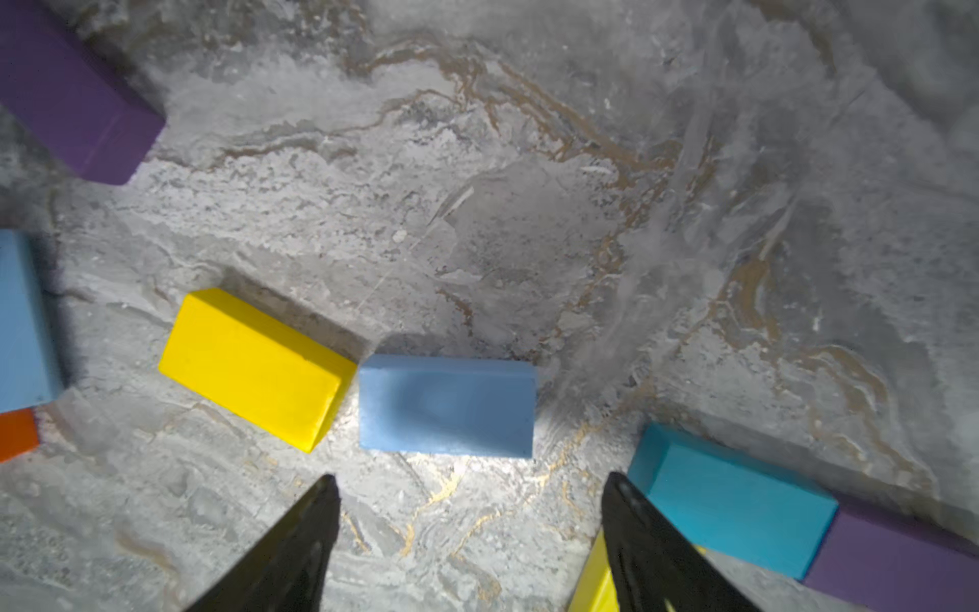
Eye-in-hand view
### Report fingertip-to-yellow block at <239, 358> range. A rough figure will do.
The yellow block at <239, 358> is 9 centimeters away.

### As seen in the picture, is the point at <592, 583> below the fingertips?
Yes.

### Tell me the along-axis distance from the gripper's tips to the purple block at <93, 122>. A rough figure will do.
It's 6 centimeters.

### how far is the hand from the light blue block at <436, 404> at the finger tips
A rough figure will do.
3 centimeters away.

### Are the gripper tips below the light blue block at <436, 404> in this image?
Yes.

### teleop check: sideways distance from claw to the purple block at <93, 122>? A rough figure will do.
Close to 12 centimeters left.

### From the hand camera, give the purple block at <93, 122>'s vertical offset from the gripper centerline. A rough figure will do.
Approximately 9 centimeters up.

